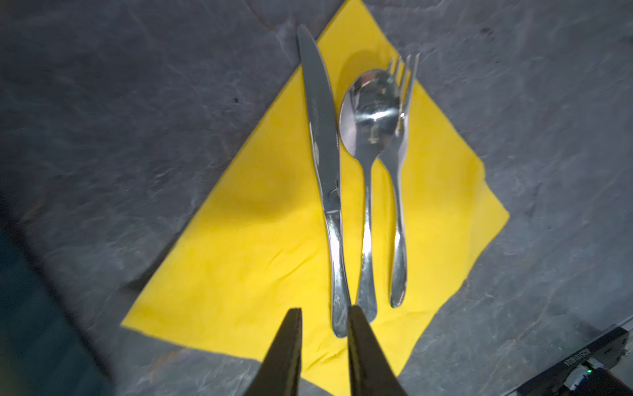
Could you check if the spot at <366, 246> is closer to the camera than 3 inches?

no

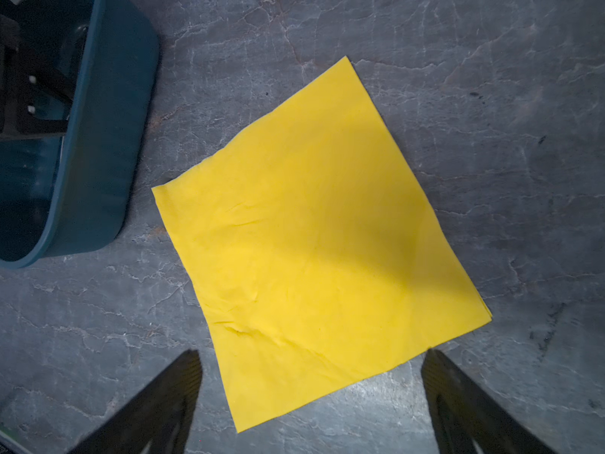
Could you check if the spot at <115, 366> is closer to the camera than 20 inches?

yes

